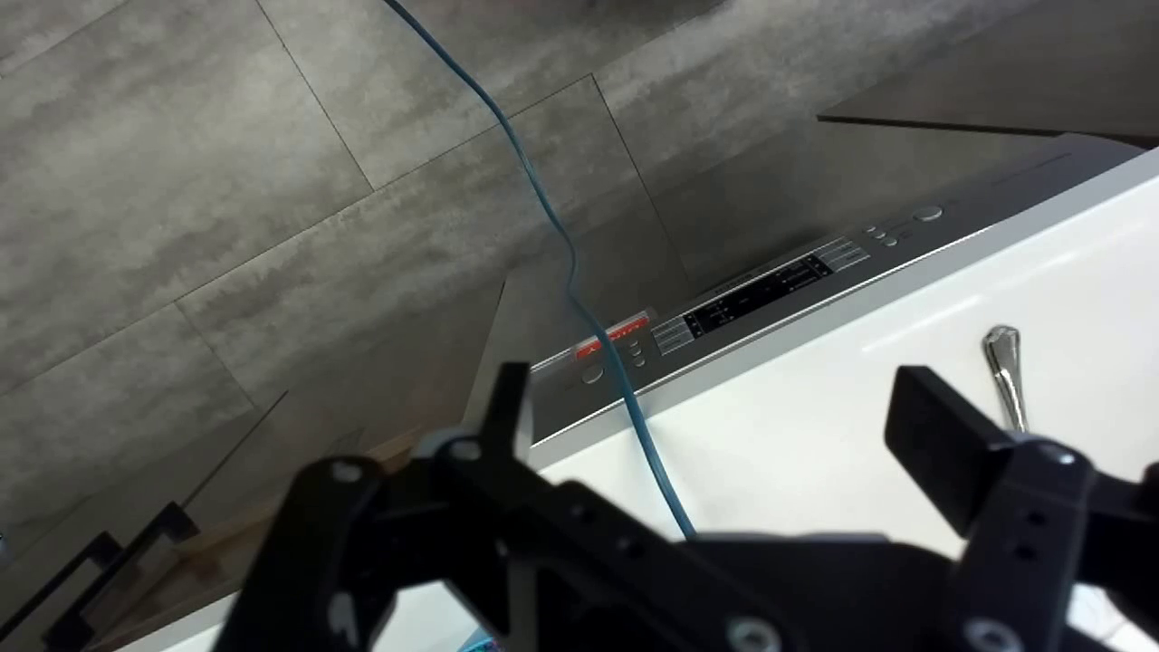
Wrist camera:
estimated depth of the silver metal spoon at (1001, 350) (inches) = 17.8
